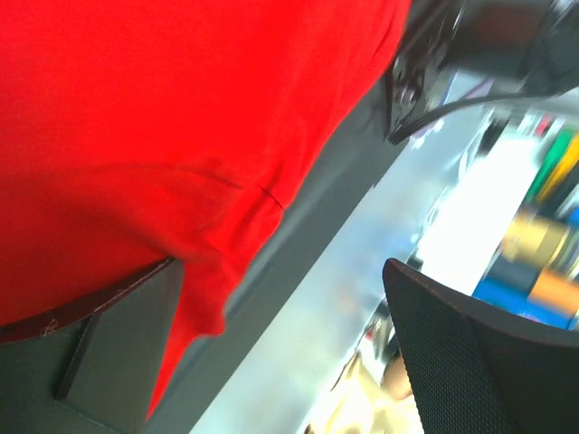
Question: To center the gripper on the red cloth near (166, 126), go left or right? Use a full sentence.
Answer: With the gripper as reference, the red cloth near (166, 126) sits to the left.

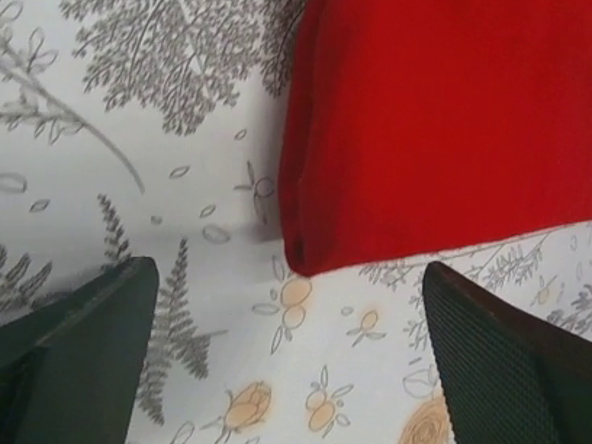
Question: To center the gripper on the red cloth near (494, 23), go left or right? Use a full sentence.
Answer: With the gripper as reference, the red cloth near (494, 23) sits to the right.

